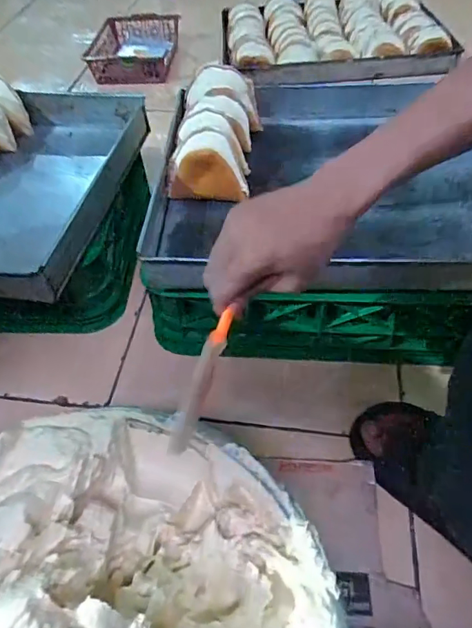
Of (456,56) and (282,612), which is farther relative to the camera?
(456,56)

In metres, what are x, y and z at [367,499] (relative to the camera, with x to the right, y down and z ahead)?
(0.153, 0.216, 0.553)

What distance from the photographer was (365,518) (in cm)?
54.4

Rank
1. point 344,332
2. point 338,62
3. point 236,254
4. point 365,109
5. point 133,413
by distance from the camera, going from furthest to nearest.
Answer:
point 338,62
point 365,109
point 344,332
point 133,413
point 236,254

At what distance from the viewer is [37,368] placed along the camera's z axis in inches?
27.67

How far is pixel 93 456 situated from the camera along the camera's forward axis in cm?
40.1

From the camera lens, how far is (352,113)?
78.3 centimetres

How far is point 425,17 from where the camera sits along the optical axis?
4.206ft

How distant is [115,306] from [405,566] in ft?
1.707

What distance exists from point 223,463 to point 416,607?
0.275 metres

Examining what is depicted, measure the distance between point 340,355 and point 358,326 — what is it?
66 mm

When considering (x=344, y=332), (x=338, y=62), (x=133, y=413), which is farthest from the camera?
(x=338, y=62)

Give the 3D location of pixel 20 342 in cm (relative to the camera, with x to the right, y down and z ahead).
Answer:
(-33.5, 4.4, 72.5)

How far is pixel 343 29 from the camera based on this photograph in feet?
4.238

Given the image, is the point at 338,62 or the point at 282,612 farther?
the point at 338,62

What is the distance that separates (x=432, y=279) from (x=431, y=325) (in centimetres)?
8.9

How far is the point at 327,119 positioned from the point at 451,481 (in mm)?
594

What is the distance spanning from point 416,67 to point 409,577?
1.185 m

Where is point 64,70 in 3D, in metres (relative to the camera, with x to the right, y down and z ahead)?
(-0.580, -0.826, 1.526)

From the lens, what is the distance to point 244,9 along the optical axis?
1324 mm

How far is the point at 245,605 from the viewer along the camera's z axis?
39.5 cm

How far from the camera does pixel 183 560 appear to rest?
426 mm

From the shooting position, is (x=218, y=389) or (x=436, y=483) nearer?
(x=436, y=483)
